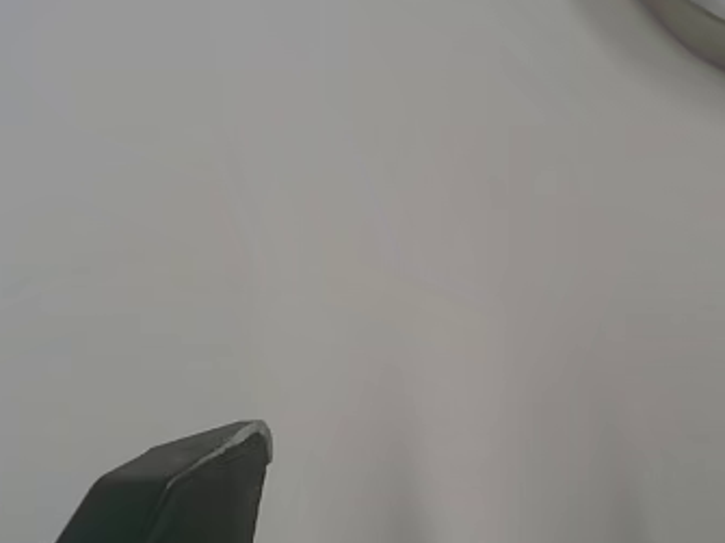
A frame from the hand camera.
Tell me how far into the scene the spot at pixel (477, 178) sits, measured from the camera. Use mm. Return JSON.
=> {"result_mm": 178}
the camera and the spot at pixel (563, 381) more than 190 millimeters apart? Return JSON.
=> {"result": false}
Find the depth of the spot at pixel (457, 457). Use mm. Return JSON.
=> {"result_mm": 147}
I want to know how far the spot at pixel (420, 316) is from the spot at pixel (563, 381). Use mm. Return JSON.
=> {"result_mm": 30}
Report the depth value at the spot at pixel (89, 518). Use mm. Return JSON.
=> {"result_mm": 73}
